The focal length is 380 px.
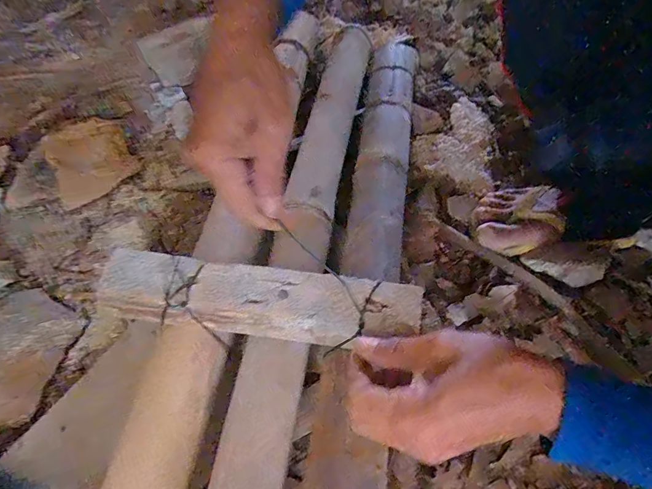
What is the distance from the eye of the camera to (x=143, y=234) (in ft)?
1.705

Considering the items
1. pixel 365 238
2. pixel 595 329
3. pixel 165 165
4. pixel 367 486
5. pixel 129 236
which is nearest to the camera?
pixel 367 486

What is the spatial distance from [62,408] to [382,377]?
1.181 feet

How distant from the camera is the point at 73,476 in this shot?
0.370 metres

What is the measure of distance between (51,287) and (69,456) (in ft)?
0.702

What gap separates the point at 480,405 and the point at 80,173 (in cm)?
59.1

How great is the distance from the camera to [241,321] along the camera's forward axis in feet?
1.023

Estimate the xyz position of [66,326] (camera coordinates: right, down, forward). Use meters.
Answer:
(-0.309, 0.098, 0.457)

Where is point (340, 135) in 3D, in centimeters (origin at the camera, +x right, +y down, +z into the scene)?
(2.1, -15.1, 52.3)

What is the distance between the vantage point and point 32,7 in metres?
1.034

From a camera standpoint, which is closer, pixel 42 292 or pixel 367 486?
pixel 367 486

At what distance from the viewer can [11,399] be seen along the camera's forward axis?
412mm

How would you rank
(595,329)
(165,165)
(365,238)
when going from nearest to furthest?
(365,238)
(595,329)
(165,165)

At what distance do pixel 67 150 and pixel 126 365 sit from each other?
1.155 feet

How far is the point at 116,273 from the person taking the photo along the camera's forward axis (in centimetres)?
32.3

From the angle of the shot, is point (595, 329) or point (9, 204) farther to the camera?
point (9, 204)

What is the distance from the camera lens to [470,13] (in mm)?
746

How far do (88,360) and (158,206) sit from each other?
0.708ft

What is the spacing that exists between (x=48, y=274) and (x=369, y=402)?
0.471 metres

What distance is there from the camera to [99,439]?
38.7 cm

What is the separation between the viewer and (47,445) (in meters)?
0.388

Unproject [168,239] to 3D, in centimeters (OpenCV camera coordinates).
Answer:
(-21.1, -0.7, 51.4)

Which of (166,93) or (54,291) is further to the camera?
(166,93)
